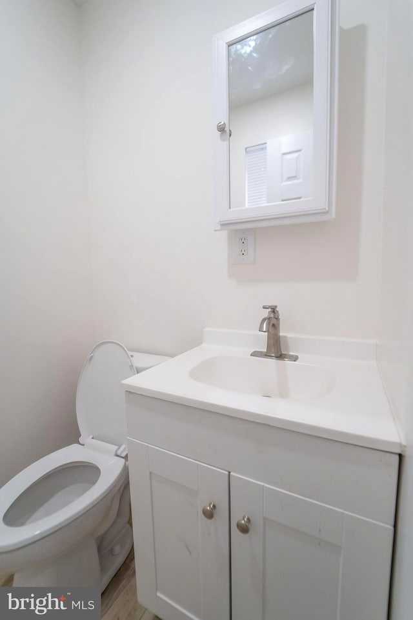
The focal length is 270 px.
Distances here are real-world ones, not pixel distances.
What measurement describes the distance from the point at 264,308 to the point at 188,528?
641mm

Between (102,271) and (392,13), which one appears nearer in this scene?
(392,13)

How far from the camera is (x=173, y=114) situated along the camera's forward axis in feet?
3.55

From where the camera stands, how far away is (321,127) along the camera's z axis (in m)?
0.77

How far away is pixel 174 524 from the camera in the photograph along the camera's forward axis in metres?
0.71

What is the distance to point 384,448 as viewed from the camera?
45cm

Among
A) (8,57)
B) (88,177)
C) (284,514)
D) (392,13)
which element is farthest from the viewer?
(88,177)

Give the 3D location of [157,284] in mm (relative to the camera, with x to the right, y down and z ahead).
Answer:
(-218, -113, 1204)

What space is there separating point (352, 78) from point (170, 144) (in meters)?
0.66

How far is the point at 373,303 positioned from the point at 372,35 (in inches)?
29.9

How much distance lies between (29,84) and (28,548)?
5.31 ft

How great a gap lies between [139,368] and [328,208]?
0.88 m

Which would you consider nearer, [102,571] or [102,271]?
[102,571]

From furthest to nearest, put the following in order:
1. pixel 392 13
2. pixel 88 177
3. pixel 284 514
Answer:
pixel 88 177 > pixel 392 13 > pixel 284 514

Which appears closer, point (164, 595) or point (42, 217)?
point (164, 595)

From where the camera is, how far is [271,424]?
0.54 meters

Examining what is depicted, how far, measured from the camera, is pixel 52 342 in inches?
48.7

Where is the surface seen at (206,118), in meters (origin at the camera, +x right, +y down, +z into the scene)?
(0.00, -0.72, 1.01)

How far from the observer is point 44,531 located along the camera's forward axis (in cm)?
73

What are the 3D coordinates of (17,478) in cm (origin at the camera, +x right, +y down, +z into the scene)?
(-66, 59, 94)

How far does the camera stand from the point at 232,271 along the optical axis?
103 centimetres

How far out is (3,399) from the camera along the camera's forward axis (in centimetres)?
106

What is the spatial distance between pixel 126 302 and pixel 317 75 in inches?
43.3
